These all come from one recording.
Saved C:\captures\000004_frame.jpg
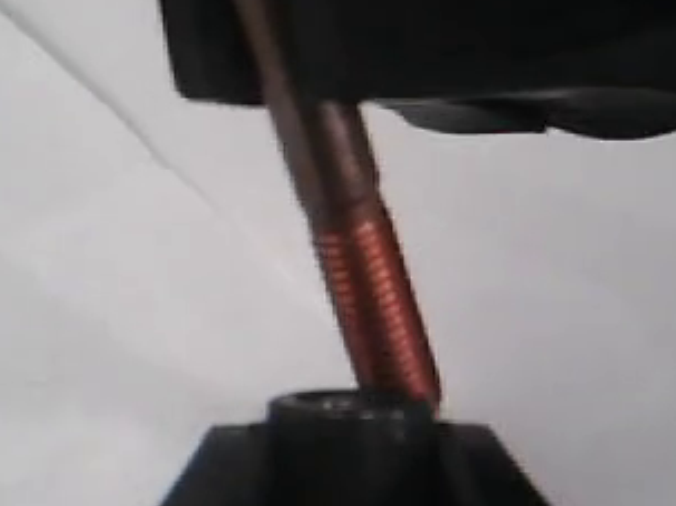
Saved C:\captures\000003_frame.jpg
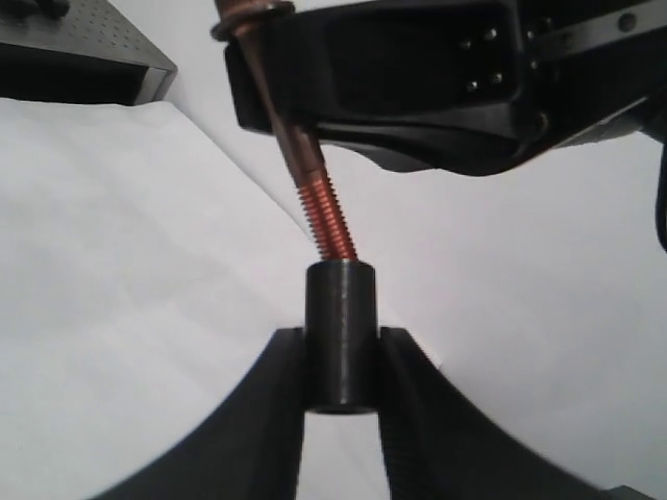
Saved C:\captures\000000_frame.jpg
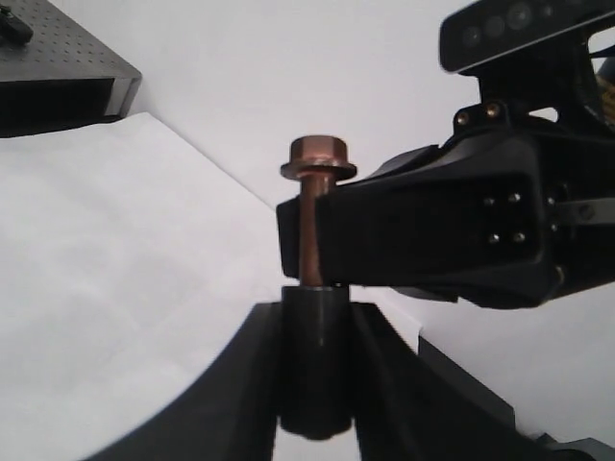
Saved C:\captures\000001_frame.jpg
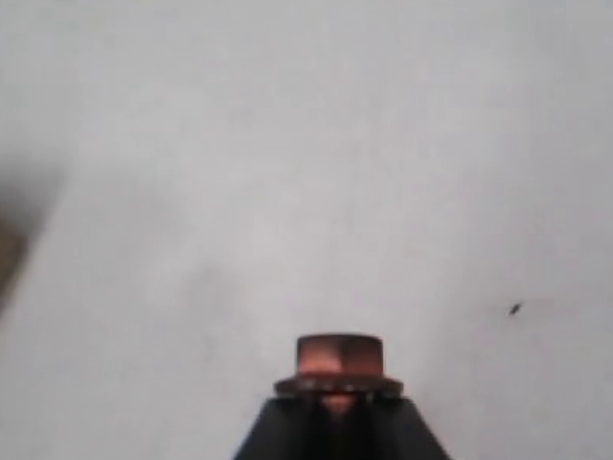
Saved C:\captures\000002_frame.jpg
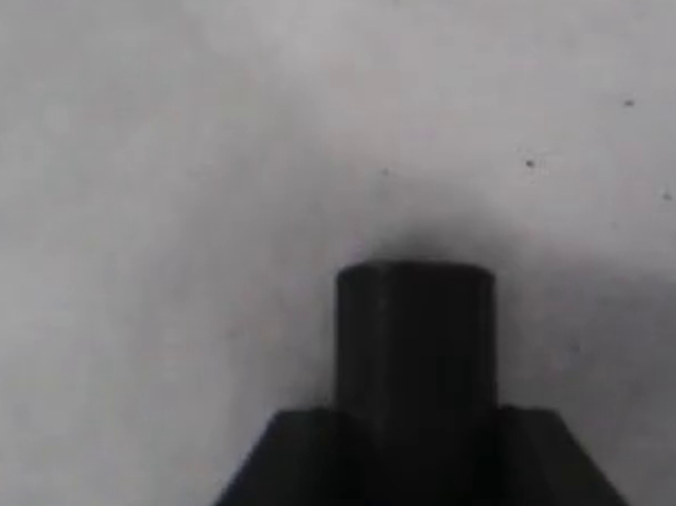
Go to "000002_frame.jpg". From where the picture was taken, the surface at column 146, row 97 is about 0.129 m away.
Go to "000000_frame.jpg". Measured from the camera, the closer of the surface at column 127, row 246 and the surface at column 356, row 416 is the surface at column 356, row 416.
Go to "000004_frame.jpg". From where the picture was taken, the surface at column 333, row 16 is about 0.124 m away.
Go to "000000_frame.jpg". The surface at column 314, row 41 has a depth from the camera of 0.697 m.
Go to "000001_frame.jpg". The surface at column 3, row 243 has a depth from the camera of 0.275 m.
